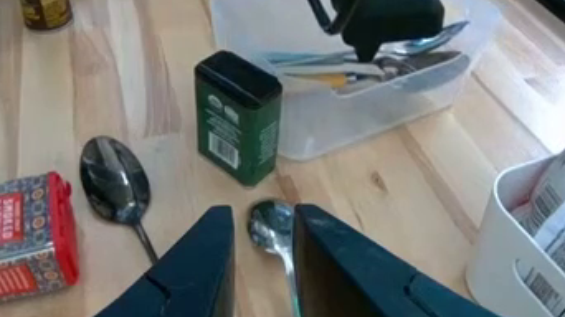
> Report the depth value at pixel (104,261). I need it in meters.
0.340
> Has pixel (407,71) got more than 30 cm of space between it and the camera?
yes
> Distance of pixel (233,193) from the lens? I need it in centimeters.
38.7
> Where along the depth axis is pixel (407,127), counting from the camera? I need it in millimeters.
451
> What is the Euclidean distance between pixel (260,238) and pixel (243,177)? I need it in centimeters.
5.1
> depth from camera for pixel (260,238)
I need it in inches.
13.9
